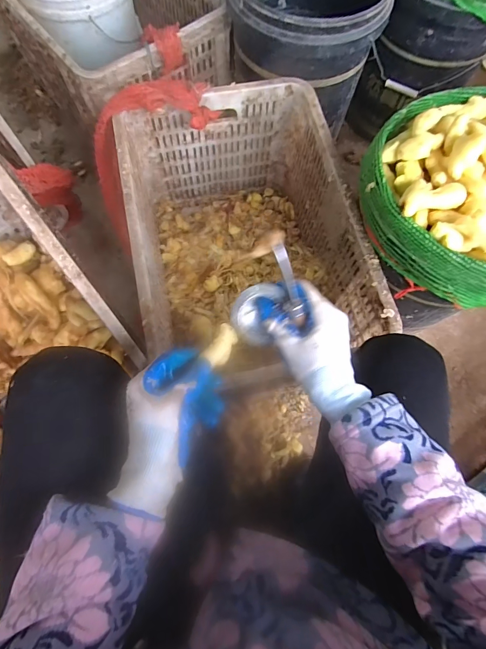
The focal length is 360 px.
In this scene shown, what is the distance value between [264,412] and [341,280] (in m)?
0.308

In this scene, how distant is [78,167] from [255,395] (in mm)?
722

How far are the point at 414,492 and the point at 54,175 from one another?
0.800 meters

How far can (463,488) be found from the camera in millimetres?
284

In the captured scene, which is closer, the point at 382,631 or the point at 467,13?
the point at 382,631

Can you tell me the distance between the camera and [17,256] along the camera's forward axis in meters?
0.571

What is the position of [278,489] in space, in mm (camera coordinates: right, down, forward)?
(71, 323, 694)

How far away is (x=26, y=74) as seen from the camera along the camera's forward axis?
99.8cm

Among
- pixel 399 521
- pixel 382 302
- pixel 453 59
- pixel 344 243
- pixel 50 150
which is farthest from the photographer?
pixel 50 150

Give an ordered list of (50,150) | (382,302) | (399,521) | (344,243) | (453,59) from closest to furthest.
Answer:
1. (399,521)
2. (382,302)
3. (344,243)
4. (453,59)
5. (50,150)

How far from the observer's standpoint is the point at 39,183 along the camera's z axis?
68.5 centimetres

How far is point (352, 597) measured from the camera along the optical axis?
0.326 m

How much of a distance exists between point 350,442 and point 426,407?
0.164 m

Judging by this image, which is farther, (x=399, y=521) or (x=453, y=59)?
(x=453, y=59)

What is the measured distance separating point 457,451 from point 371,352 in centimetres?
42.3

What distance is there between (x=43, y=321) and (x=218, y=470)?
16.28 inches

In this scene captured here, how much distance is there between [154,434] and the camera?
31.1 centimetres

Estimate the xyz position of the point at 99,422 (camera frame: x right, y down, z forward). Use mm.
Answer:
(-144, 99, 358)

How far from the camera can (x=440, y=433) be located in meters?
0.407

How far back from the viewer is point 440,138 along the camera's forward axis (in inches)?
18.89

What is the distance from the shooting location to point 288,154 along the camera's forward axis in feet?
2.581

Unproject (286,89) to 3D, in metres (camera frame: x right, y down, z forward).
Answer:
(0.080, -0.428, 0.656)

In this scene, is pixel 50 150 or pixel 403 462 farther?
pixel 50 150
